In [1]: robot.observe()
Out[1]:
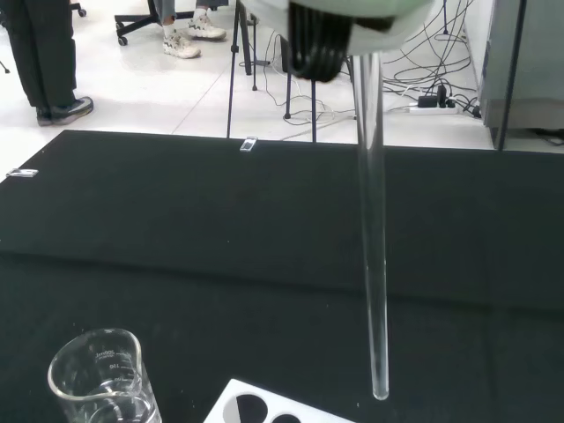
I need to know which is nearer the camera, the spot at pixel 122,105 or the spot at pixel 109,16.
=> the spot at pixel 122,105
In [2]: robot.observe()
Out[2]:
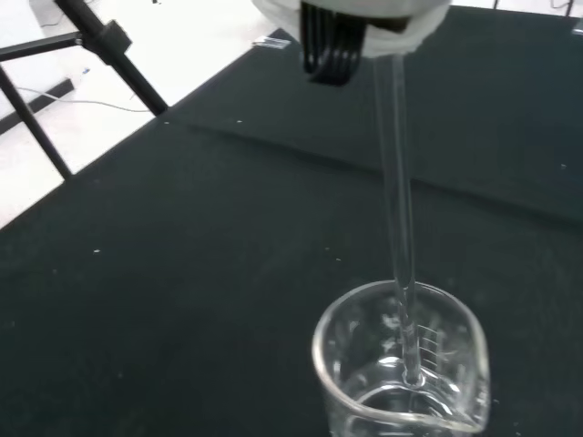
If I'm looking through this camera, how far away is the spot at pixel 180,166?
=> 52 centimeters
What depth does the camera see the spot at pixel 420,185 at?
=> 45 centimeters
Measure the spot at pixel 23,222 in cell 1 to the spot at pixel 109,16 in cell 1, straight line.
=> 414 centimeters
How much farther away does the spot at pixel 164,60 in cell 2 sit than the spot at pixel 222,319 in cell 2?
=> 211 centimeters
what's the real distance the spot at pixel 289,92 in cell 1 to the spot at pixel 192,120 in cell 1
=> 51 centimeters
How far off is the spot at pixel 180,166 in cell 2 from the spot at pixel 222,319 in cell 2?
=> 19 centimeters
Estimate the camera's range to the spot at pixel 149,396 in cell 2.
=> 34 centimeters
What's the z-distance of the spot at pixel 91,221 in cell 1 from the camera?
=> 73 centimeters
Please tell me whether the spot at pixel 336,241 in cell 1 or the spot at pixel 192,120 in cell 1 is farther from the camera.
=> the spot at pixel 192,120 in cell 1
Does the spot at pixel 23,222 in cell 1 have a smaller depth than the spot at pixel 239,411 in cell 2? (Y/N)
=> N
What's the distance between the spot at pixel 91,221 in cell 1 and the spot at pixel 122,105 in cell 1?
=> 238 centimeters
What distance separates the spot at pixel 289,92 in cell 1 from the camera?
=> 269 centimeters
